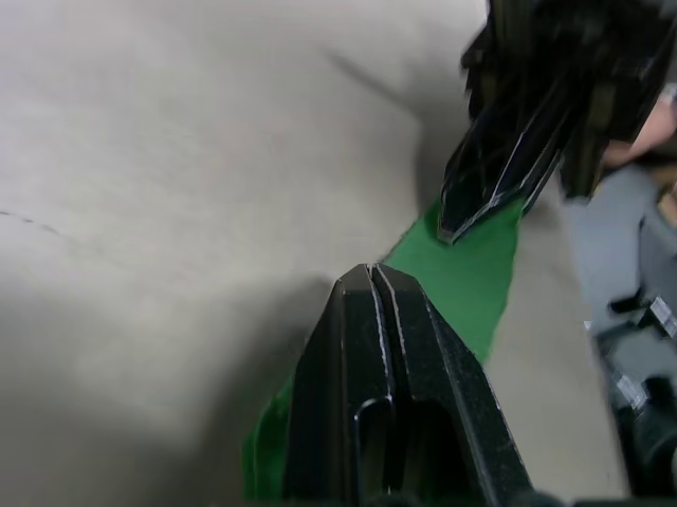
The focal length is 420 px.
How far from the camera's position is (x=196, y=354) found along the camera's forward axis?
0.084 m

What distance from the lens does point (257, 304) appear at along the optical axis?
9.7 centimetres

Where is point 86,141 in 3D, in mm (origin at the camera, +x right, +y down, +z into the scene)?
(-60, -26, 99)

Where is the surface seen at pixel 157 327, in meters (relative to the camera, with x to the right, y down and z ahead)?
(-0.036, 0.015, 0.084)

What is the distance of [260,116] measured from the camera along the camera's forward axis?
13.0cm

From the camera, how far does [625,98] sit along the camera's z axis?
0.129 metres

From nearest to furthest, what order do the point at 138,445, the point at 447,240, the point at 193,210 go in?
1. the point at 138,445
2. the point at 193,210
3. the point at 447,240

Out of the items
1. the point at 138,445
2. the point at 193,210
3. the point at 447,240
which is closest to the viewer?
the point at 138,445

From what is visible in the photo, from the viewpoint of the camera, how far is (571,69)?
13.5 cm

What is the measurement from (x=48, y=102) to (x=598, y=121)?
0.162m

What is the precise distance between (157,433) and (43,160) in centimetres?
6.5

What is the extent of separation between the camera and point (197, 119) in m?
0.118

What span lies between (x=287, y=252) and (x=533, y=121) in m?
0.092

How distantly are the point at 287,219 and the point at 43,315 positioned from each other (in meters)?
0.059

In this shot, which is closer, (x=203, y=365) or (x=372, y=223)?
(x=203, y=365)

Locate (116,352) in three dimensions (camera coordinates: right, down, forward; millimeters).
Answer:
(-42, 19, 79)

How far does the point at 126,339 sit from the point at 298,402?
0.041 m

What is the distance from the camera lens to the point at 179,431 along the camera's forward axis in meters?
0.076

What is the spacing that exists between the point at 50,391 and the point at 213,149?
7.0 centimetres

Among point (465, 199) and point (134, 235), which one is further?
point (465, 199)

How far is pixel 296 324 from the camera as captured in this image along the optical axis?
9.9 centimetres

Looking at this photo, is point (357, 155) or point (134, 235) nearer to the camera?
point (134, 235)

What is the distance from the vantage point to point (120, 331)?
0.081 metres
